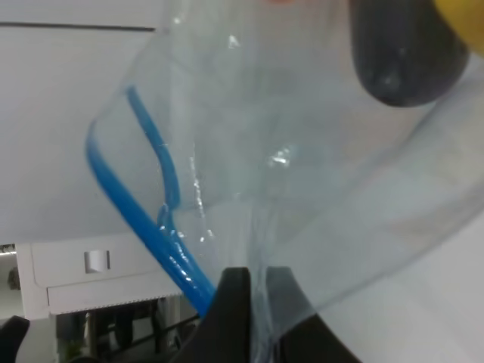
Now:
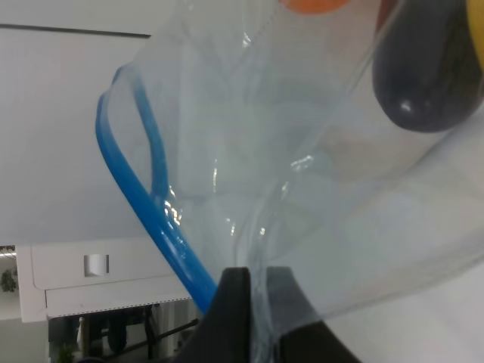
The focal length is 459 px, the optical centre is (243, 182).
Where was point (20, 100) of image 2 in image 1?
[7, 98]
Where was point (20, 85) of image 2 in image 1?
[7, 82]
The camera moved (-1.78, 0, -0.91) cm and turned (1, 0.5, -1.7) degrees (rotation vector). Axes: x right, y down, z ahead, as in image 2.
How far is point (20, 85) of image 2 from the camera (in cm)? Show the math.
Same point in image 1: (7, 82)
Lens distortion: small
Corrected for the turn = (7, 82) rotated by (-1, -0.5, 1.7) degrees = (6, 83)
Parallax in x = 6 − 20 = -14 px
Pixels from centre = 6 − 243 = -237 px
Depth = (focal length × move right − pixels from centre × move ahead) ÷ parallax = (459 × (-1.78) − (-237) × (-0.91)) ÷ (-14) = (-817.02 − 215.67) ÷ (-14) = -1032.69 ÷ (-14) = 73.8 cm
